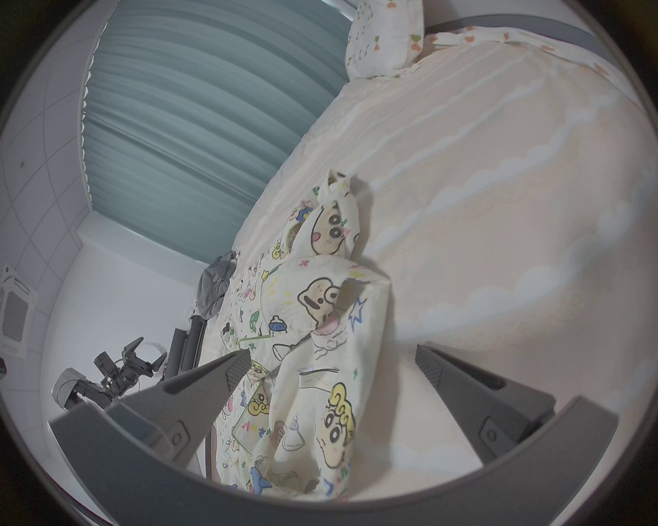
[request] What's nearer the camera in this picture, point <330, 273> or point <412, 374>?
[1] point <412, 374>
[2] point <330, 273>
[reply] 1
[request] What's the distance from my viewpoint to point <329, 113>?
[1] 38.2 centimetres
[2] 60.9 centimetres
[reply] 2
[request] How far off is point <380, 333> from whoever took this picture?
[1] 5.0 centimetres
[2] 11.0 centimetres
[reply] 2
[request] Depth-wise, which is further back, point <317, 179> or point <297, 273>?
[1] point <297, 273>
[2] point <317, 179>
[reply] 2
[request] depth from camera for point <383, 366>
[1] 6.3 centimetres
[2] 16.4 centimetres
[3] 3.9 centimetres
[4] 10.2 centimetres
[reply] 4
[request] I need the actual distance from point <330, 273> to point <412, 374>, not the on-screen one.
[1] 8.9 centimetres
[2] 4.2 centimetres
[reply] 1
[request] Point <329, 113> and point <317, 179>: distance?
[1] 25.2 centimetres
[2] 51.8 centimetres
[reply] 2
